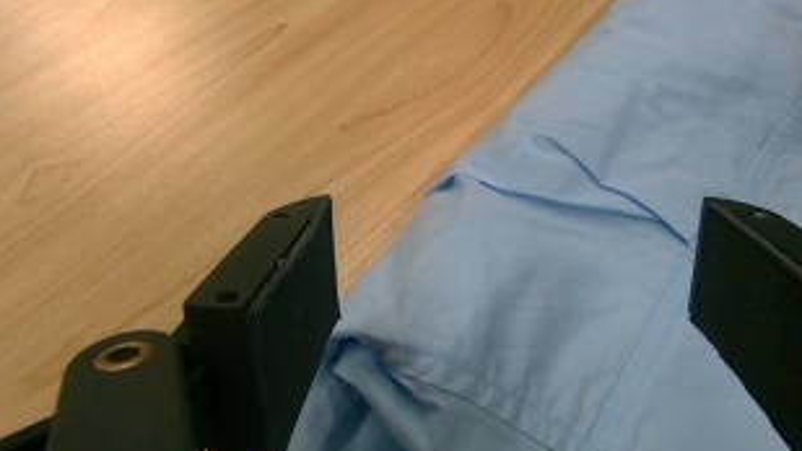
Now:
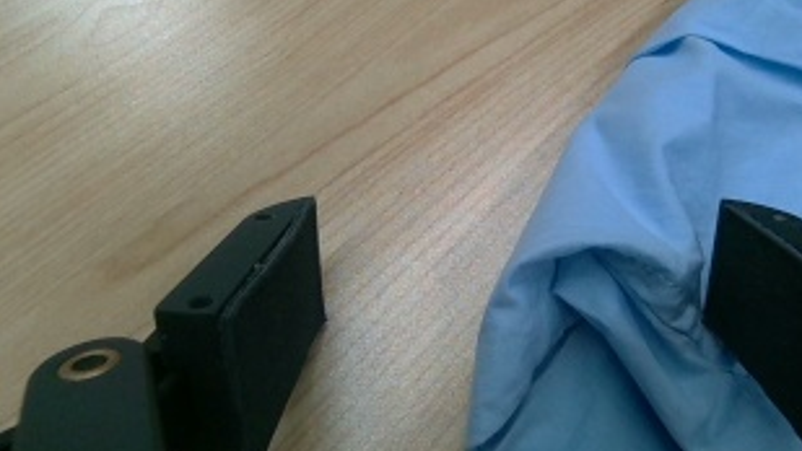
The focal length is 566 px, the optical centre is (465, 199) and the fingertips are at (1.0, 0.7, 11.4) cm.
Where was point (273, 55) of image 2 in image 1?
[164, 202]
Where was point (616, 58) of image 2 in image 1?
[428, 188]
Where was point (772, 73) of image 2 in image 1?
[522, 200]
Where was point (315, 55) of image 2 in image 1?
[195, 201]
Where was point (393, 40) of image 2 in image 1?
[256, 184]
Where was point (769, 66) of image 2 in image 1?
[519, 196]
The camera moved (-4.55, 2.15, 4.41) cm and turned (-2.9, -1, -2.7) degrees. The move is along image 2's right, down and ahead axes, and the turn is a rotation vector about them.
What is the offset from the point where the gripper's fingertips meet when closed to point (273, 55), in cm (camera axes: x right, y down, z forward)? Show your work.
Match in image 1: (164, 202)
Lens distortion: small
Without the rotation = (164, 202) rotated by (2.9, 1, 2.7) degrees = (177, 160)
Shift in y = 160 - 55 = 105 px
Pixels from centre = 160 - 199 = -39 px
Depth = (focal length * move down - pixels from centre * move ahead) / shift = (566 * 2.15 - (-39) * 4.41) / 105 = (1216.9 - (-171.99)) / 105 = 1388.89 / 105 = 13.2 cm
Right of the camera = (x - centre x) * depth / focal length = (273 - 465) * 13.2 / 566 = -4.5 cm
Down from the camera = (y - centre y) * depth / focal length = (55 - 199) * 13.2 / 566 = -3.4 cm
From the fingertips = (right, down, depth) - fingertips = (-4.5, -3.4, 13.2) - (1.0, 0.7, 11.4) = (-5.5, -4.1, 1.8) cm
Between the fingers? no
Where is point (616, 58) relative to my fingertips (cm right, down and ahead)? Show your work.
Match in image 1: (428, 188)
Lens distortion: small
Without the rotation = (428, 188) rotated by (2.9, 1, 2.7) degrees = (439, 158)
Shift in x = 439 - 616 = -177 px
Pixels from centre = 439 - 465 = -26 px
Depth = (focal length * move right - pixels from centre * move ahead) / shift = (566 * (-4.55) - (-26) * 4.41) / (-177) = (-2575.3 - (-114.66)) / (-177) = -2460.64 / (-177) = 13.9 cm
Right of the camera = (x - centre x) * depth / focal length = (616 - 465) * 13.9 / 566 = 3.7 cm
Down from the camera = (y - centre y) * depth / focal length = (58 - 199) * 13.9 / 566 = -3.5 cm
From the fingertips = (right, down, depth) - fingertips = (3.7, -3.5, 13.9) - (1.0, 0.7, 11.4) = (2.7, -4.2, 2.5) cm
Between the fingers? no
